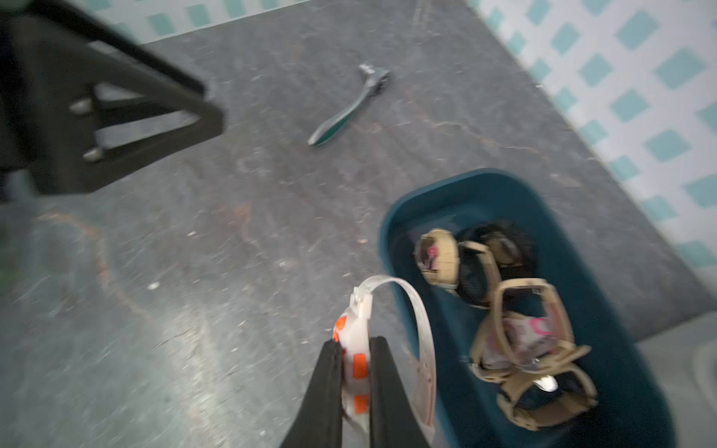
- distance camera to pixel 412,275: 27.1 centimetres.
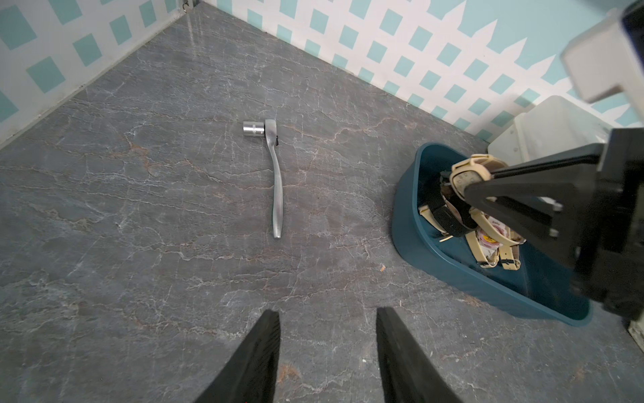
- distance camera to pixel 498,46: 39.1 centimetres.
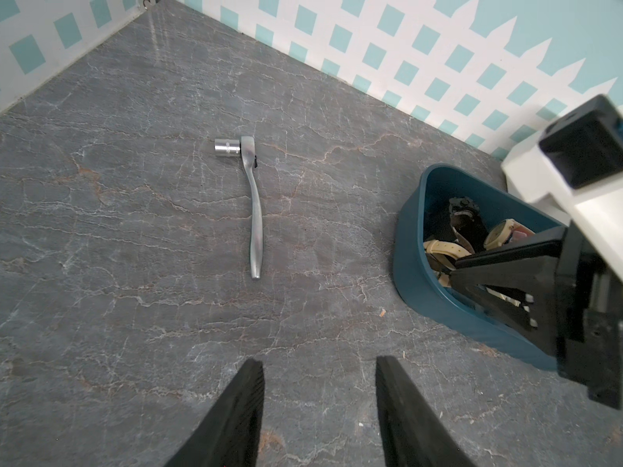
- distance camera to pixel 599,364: 14.1 centimetres.
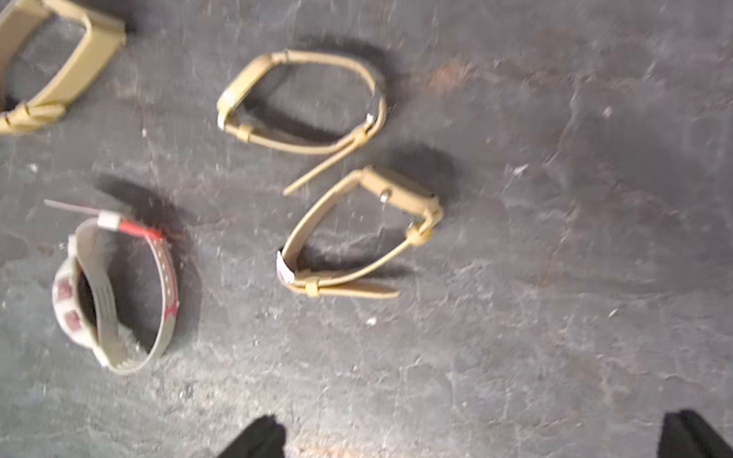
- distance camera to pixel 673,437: 8.4 centimetres.
